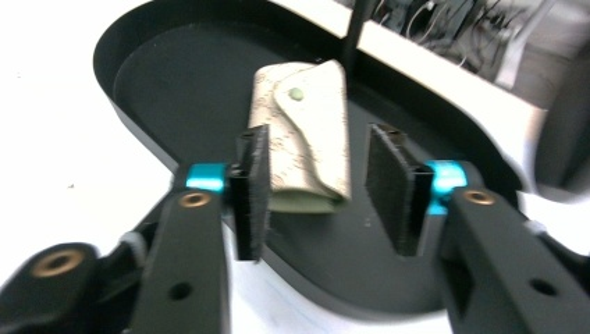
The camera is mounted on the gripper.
Operator: If I'm looking through this camera, how far away is the spot at x=45, y=131?
Robot: The depth of the spot at x=45, y=131 is 19.6 centimetres.
Operator: Depth reading at the spot at x=457, y=244?
Robot: Relative to the camera, the spot at x=457, y=244 sits at a depth of 7.5 centimetres.
Operator: distance from the spot at x=416, y=290 to the spot at x=103, y=52?
Robot: The estimated distance from the spot at x=103, y=52 to the spot at x=416, y=290 is 24.8 centimetres.
Operator: closest to cam between the spot at x=103, y=52 and the spot at x=252, y=202?
Robot: Between the spot at x=103, y=52 and the spot at x=252, y=202, the one that comes first in depth is the spot at x=252, y=202.
Operator: So which is further, the spot at x=249, y=100 or the spot at x=416, y=290?
Robot: Seen from the camera, of the spot at x=249, y=100 and the spot at x=416, y=290 the further one is the spot at x=249, y=100.
